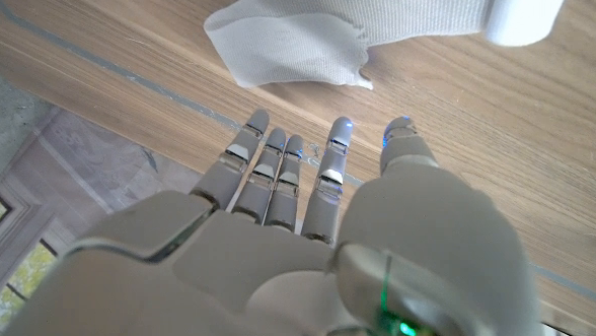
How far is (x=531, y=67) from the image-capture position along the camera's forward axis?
13.9 centimetres

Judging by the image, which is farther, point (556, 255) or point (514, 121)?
point (556, 255)

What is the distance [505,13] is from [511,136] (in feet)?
0.343

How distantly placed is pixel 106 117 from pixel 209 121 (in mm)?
287

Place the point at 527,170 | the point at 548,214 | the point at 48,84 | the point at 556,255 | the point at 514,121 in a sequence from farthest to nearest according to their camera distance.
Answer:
the point at 48,84
the point at 556,255
the point at 548,214
the point at 527,170
the point at 514,121

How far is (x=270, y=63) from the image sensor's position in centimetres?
20.4

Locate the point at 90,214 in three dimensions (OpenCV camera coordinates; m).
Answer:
(-0.411, 0.086, 0.436)

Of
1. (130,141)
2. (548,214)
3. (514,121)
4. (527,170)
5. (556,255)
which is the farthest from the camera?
(130,141)

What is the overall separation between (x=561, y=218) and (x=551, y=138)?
126 millimetres

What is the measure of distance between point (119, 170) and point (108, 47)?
30.3 centimetres

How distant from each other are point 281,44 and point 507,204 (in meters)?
0.280

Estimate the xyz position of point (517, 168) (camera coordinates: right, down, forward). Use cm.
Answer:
(19.3, 0.0, 20.3)

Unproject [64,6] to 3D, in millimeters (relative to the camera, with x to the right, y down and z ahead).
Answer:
(-244, -155, 235)

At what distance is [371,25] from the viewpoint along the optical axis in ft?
0.496

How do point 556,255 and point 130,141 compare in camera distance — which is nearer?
point 556,255

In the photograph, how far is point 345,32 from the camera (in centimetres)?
15.9

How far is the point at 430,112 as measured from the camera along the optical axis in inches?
7.39

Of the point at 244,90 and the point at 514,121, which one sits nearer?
the point at 514,121

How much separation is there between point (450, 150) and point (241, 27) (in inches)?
8.27

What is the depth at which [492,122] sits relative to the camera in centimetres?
17.6

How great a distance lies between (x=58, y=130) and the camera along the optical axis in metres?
0.485

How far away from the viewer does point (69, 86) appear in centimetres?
38.9

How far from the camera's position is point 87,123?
49.9cm
